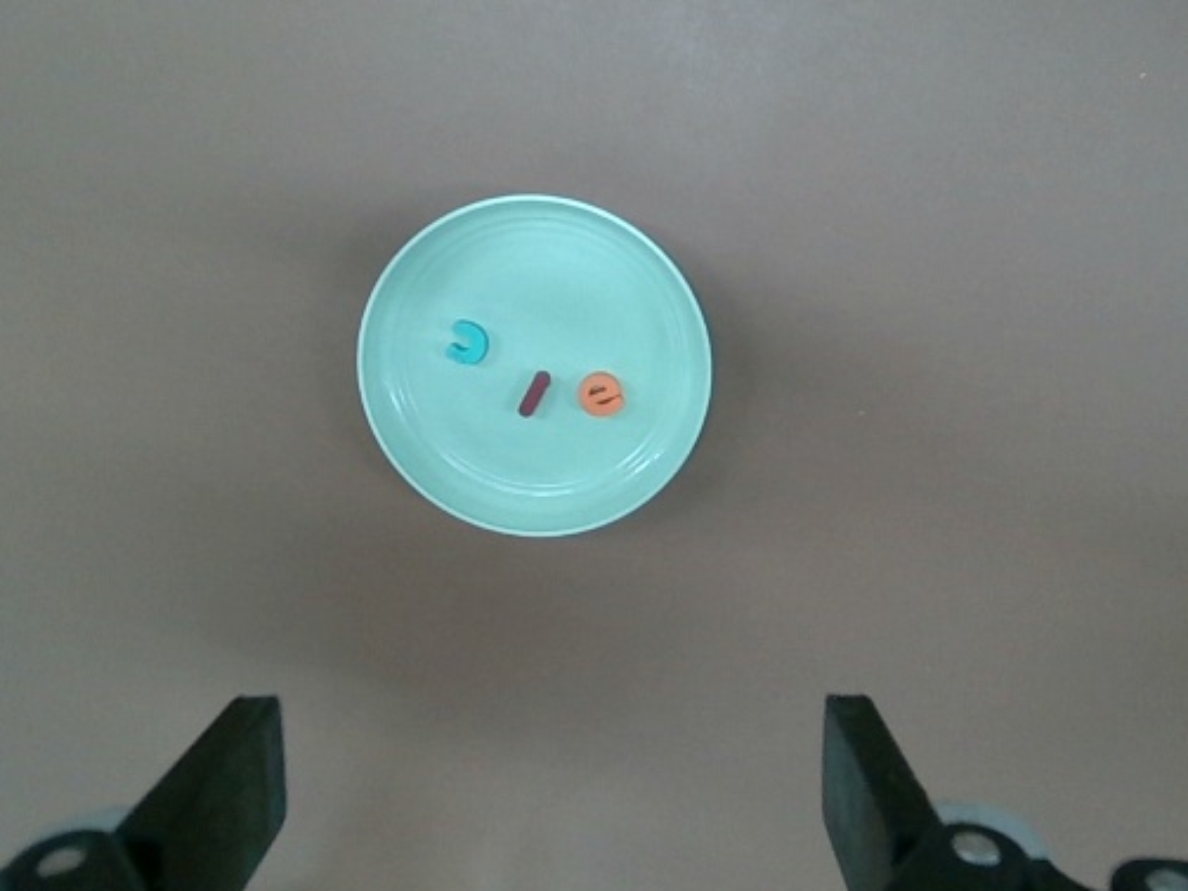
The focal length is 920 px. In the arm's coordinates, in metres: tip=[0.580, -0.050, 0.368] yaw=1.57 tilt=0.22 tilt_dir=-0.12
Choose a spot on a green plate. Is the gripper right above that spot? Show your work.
Green plate: pixel (572, 294)
Spot straight below the gripper: (612, 284)
Gap right in the picture: about -0.023 m
Gap up in the picture: about -0.006 m
Picture right, in the arm's axes = (cos(yaw), sin(yaw)) = (cos(1.57), sin(1.57)) = (0.001, 1.000)
Picture up, in the arm's axes = (-sin(yaw), cos(yaw)) = (-1.000, 0.001)
Move = gap right * picture right + gap up * picture up = -0.023 * (0.001, 1.000) + (-0.006) * (-1.000, 0.001) = (0.006, -0.023) m
Goal = tip + move = (0.580, -0.050) + (0.006, -0.023) = (0.586, -0.073) m
Length of the move = sqrt(0.006^2 + (-0.023)^2) = 0.024 m
Lined up (within 0.02 m)? 0.024 >= 0.02, so no
